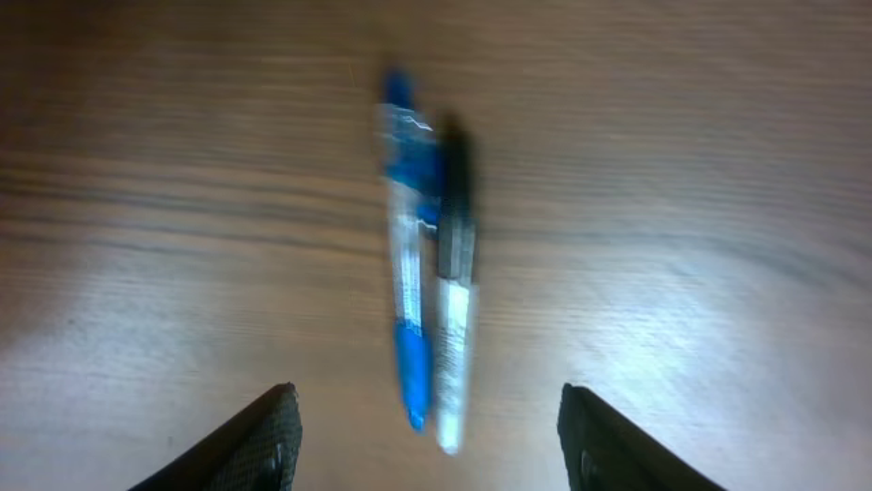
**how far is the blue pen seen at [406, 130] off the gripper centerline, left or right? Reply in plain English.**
9 mm left, more or less.

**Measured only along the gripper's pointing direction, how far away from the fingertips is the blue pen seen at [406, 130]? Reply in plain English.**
80 mm ahead.

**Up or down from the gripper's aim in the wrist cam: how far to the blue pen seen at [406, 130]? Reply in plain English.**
I'd say 44 mm up.

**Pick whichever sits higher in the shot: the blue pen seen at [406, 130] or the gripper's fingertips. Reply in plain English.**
In the shot, the blue pen seen at [406, 130] appears higher than the gripper's fingertips.

